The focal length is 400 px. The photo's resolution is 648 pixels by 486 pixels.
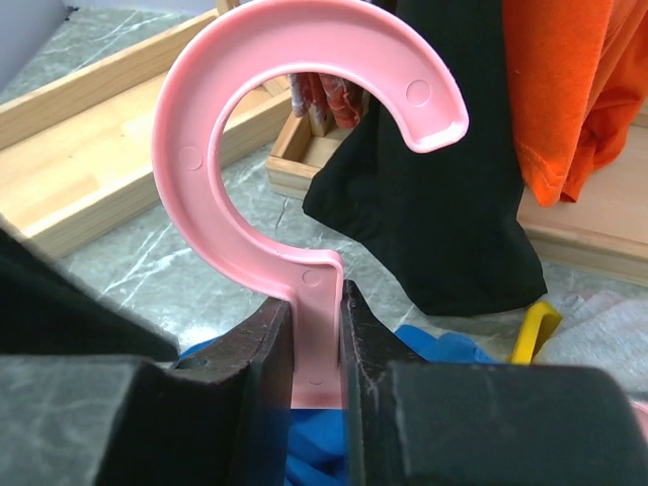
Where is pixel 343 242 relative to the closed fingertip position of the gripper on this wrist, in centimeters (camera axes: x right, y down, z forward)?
(1.9, -1.7, 30.0)

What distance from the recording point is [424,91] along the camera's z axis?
0.101 metres

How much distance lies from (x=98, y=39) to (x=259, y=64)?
0.745m

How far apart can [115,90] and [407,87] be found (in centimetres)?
61.5

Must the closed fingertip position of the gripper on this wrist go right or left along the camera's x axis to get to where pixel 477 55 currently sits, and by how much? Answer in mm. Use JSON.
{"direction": "right", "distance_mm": 64}

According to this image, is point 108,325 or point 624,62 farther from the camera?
point 624,62

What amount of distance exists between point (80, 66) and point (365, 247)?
0.562 m

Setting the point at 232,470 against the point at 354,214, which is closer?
the point at 232,470

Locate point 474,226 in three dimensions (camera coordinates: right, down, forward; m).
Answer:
(0.090, -0.009, 0.251)

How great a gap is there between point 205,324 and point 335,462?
19.3cm

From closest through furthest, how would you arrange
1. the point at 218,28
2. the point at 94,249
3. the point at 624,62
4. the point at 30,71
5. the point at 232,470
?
the point at 232,470 → the point at 218,28 → the point at 624,62 → the point at 94,249 → the point at 30,71

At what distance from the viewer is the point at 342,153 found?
1.349 feet

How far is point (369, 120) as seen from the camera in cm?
39.5

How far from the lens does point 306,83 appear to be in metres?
0.398

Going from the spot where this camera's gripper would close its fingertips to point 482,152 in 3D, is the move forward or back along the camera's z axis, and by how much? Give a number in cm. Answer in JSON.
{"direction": "forward", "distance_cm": 4.8}

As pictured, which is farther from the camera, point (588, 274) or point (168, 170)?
point (588, 274)

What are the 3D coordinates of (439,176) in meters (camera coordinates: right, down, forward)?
(0.063, -0.037, 0.230)

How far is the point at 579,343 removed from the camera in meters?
0.304

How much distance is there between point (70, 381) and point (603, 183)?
0.542 meters

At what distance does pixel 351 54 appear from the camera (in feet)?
0.316

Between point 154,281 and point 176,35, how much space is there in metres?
0.374

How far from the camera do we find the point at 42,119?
0.551m

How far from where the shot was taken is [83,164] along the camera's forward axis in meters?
0.525

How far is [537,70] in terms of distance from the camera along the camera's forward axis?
0.159 metres

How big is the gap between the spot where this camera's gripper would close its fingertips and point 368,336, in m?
0.060

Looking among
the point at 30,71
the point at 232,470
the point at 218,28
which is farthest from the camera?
the point at 30,71

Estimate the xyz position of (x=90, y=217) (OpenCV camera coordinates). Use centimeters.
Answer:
(-27.3, -2.7, 44.7)
